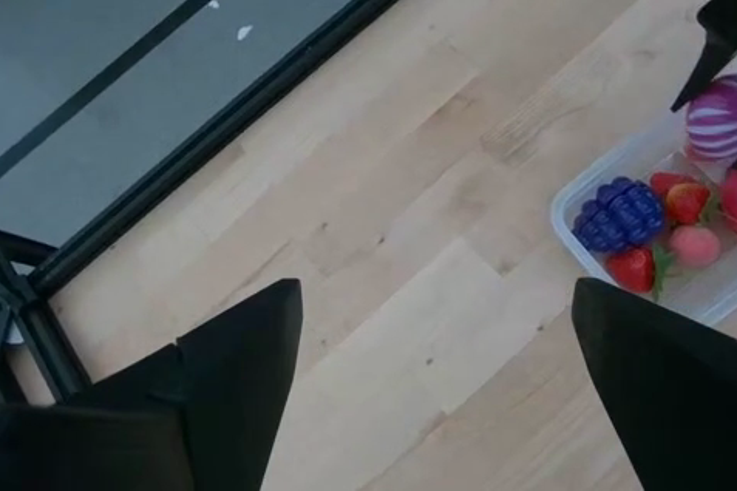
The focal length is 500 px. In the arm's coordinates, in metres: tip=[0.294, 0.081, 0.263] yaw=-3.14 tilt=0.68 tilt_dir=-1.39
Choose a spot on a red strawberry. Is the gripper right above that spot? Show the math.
Red strawberry: at (689, 195)
Where the gripper would land: (464, 358)
Offset right in the image: about 0.154 m
Offset up in the image: about 0.102 m
Image right, in the arm's axes = (cos(yaw), sin(yaw)) = (cos(-3.14), sin(-3.14)) = (-1.000, -0.002)
Image up, in the arm's axes = (-sin(yaw), cos(yaw)) = (0.002, -1.000)
Move = offset right * image right + offset up * image up = 0.154 * (-1.000, -0.002) + 0.102 * (0.002, -1.000) = (-0.154, -0.102) m
Target = tip + move = (0.294, 0.081) + (-0.154, -0.102) = (0.140, -0.021) m
Distance to move = sqrt((-0.154)^2 + (-0.102)^2) = 0.185 m
Lined up (within 0.02 m)? 0.185 >= 0.02, so no
